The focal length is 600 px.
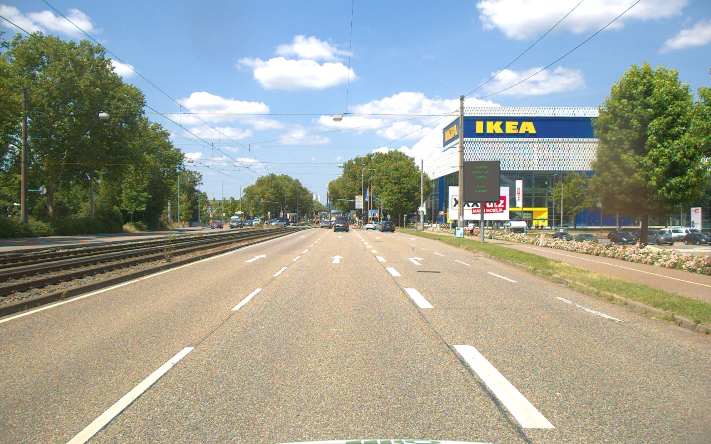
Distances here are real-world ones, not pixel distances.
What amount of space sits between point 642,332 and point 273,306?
5.94 metres

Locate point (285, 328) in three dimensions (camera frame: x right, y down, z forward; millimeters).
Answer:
(-1060, 1468, 8327)

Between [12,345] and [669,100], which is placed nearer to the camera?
[12,345]

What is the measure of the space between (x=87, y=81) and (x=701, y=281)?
50604 millimetres

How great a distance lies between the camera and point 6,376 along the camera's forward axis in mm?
5742

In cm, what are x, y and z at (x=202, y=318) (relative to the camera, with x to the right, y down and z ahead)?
(-244, 146, 918)

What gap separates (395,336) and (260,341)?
1749mm

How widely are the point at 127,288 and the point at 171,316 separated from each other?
14.5 ft

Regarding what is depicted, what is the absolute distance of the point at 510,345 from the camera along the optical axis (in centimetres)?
731

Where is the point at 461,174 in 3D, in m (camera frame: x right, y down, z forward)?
(8.49, -3.53, 50.87)

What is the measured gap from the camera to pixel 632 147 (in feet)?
85.0

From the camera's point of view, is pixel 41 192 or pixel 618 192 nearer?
pixel 618 192

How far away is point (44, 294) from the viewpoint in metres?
11.8

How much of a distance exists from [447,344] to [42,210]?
5599cm

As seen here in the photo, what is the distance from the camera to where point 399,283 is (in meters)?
14.1

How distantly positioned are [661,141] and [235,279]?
1927 centimetres

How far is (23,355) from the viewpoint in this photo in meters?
6.61

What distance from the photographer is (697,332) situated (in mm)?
8520

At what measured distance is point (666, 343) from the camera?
7.71 meters

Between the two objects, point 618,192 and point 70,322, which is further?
point 618,192

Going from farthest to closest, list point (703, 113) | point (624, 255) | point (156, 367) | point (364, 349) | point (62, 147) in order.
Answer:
1. point (62, 147)
2. point (624, 255)
3. point (703, 113)
4. point (364, 349)
5. point (156, 367)

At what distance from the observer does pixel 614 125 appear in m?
26.2

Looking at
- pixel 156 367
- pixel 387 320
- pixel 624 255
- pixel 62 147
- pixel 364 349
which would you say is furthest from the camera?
pixel 62 147
